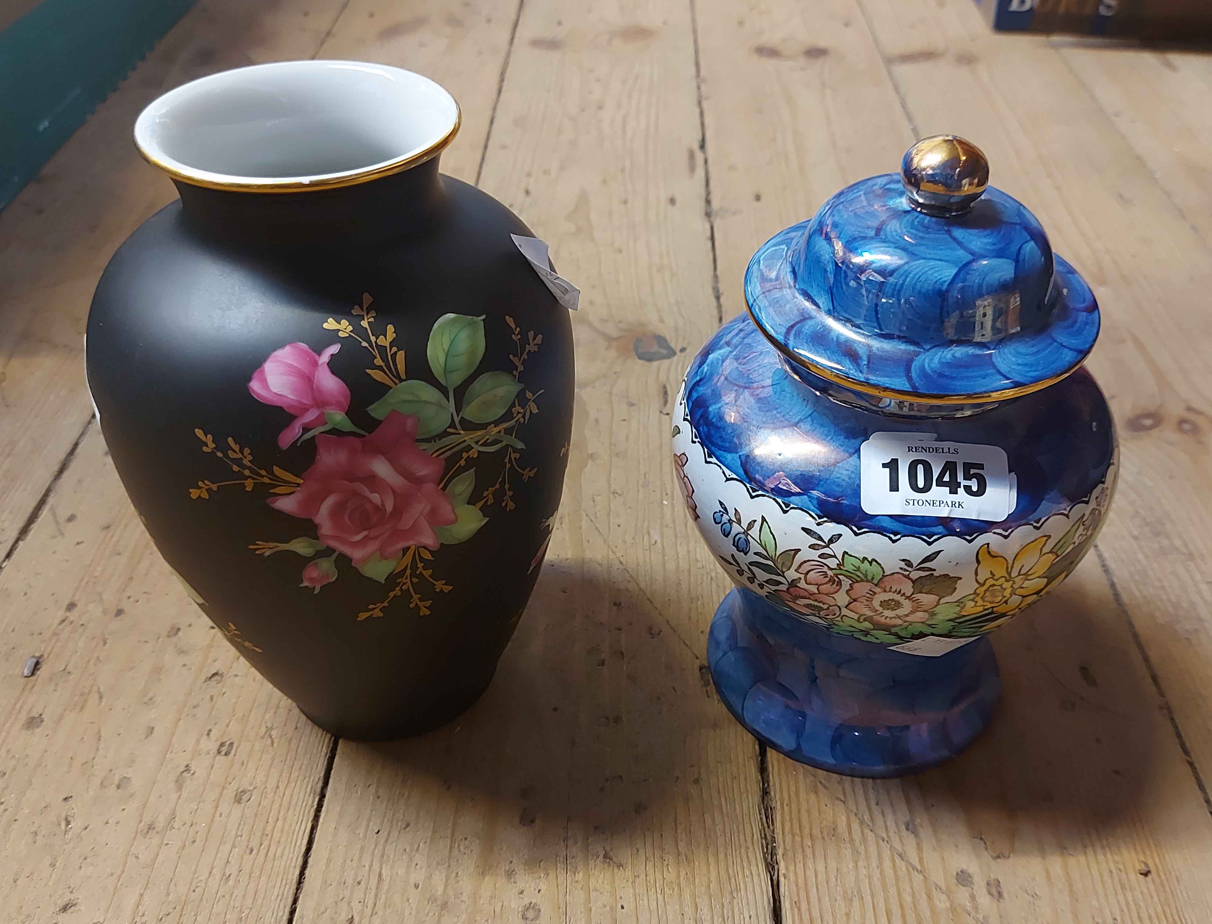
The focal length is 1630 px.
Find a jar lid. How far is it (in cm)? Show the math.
Position in the image: (925, 287)
Edge pixels: (750, 268), (1097, 306)
Size in pixels = sqrt((1097 - 750)**2 + (306 - 268)**2) = 349 px
True size ~ 10.6 cm
Distance = focal length * true size / size in pixels = 1630 * 10.6 / 349 = 49.5 cm
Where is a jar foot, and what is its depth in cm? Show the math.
Position in the image: (847, 692)
Edge pixels: (707, 655), (986, 723)
Size in pixels = sqrt((986 - 707)**2 + (723 - 655)**2) = 287 px
True size ~ 10.3 cm
Distance = focal length * true size / size in pixels = 1630 * 10.3 / 287 = 58.5 cm
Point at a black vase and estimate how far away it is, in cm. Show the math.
Position in the image: (333, 391)
Edge pixels: (266, 67), (406, 730)
Size in pixels = sqrt((406 - 266)**2 + (730 - 67)**2) = 678 px
True size ~ 20.8 cm
Distance = focal length * true size / size in pixels = 1630 * 20.8 / 678 = 50.0 cm
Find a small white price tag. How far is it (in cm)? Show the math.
Position in the image: (935, 478)
Edge pixels: (859, 467), (1016, 487)
Size in pixels = sqrt((1016 - 859)**2 + (487 - 467)**2) = 158 px
True size ~ 4.9 cm
Distance = focal length * true size / size in pixels = 1630 * 4.9 / 158 = 50.6 cm
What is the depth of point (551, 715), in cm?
61.5
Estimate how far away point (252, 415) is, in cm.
47.9
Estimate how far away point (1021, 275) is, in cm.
49.2
